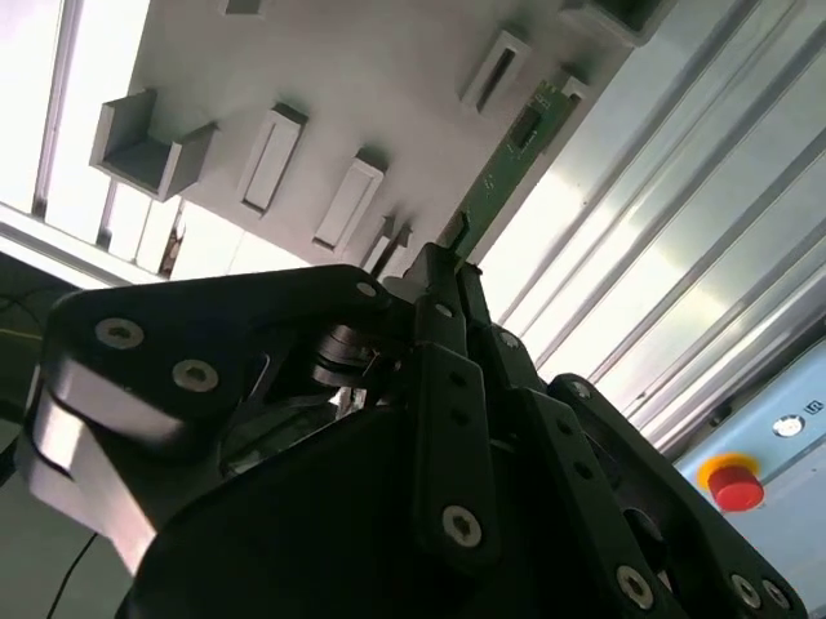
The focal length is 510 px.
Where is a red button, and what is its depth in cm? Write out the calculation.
Pixel: (736, 489)
Edge pixels: (725, 467), (746, 510)
Apparent size = √((746 - 725)² + (510 - 467)²) = 48 px
Actual size ≈ 2.9 cm
Depth = focal length · actual size / apparent size = 510 · 2.9 / 48 = 30.8 cm
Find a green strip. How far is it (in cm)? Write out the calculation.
Pixel: (549, 108)
Edge pixels: (452, 247), (560, 91)
Apparent size = √((560 - 452)² + (247 - 91)²) = 190 px
Actual size ≈ 5.7 cm
Depth = focal length · actual size / apparent size = 510 · 5.7 / 190 = 15.3 cm
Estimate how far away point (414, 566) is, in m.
0.061
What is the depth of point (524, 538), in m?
0.078
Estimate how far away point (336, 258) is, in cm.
29.9
